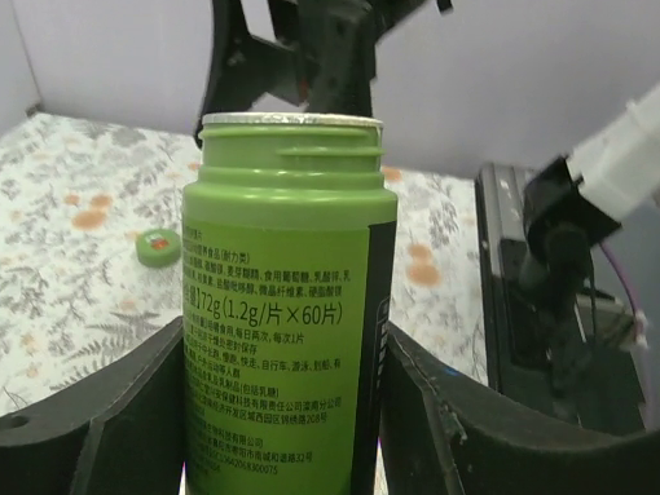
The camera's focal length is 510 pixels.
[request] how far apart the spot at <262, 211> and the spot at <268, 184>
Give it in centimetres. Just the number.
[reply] 0.6
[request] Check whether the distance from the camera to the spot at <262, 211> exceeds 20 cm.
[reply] No.
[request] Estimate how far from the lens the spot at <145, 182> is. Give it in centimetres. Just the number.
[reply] 67.2
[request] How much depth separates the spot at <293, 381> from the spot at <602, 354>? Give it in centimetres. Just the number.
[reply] 41.2
